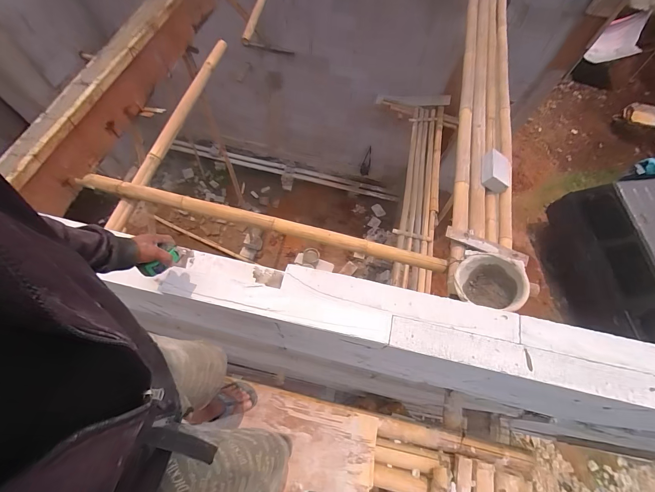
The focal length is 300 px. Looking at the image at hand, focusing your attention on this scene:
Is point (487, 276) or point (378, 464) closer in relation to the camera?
point (378, 464)

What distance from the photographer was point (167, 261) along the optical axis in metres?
0.65

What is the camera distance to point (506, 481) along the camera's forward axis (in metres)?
1.02

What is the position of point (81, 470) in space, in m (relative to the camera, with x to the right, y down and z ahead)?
(-0.146, 0.133, 0.179)

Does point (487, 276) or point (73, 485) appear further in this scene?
point (487, 276)

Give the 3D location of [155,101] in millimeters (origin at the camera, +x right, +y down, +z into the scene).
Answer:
(-1210, -1014, 2117)

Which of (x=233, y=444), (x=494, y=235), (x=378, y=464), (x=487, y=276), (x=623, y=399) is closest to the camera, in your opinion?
(x=233, y=444)

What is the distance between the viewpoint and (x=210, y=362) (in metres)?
0.72

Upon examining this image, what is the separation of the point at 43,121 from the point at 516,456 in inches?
103.44

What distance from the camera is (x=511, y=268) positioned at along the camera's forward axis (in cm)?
115.4

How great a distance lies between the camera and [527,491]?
1040 mm

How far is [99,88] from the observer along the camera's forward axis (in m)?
1.75

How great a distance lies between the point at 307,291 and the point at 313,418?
63.2 cm

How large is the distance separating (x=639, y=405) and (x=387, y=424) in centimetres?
73.8

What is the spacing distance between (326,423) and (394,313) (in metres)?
0.64

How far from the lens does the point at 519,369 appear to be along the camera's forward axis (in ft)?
2.23

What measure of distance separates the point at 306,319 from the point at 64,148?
1.68 meters

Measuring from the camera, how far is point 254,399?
113.0cm

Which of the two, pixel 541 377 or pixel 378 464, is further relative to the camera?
pixel 378 464

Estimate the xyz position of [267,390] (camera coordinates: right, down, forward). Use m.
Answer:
(-0.232, 0.561, 1.172)

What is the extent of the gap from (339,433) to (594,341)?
2.777 feet

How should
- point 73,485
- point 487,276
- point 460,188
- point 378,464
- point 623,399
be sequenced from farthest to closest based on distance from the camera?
1. point 460,188
2. point 487,276
3. point 378,464
4. point 623,399
5. point 73,485

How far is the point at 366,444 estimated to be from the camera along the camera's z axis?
1.10 meters
